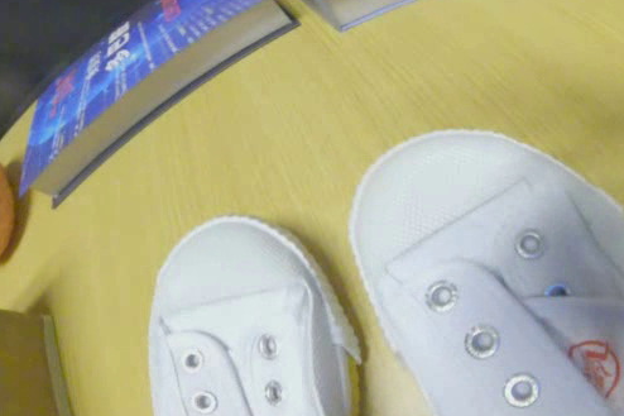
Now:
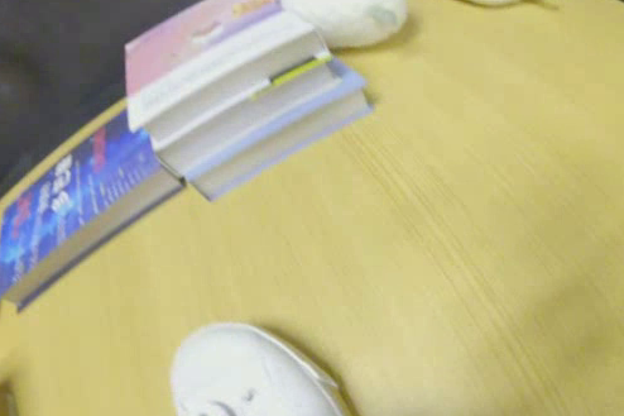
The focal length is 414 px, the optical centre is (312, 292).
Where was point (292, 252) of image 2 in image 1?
[489, 76]
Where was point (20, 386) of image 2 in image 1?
[60, 298]
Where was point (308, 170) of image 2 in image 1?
[475, 3]
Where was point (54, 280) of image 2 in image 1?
[109, 153]
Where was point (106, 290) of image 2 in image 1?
[191, 147]
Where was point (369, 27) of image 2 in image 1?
out of view
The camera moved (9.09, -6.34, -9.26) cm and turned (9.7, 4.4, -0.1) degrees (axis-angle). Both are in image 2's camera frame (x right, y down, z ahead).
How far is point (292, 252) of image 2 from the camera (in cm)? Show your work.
In image 1: (489, 76)
Lens distortion: too large to triangulate
Estimated depth ~ 28.9 cm
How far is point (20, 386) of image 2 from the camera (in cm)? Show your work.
In image 1: (60, 298)
Lens distortion: too large to triangulate
Estimated depth ~ 34.8 cm
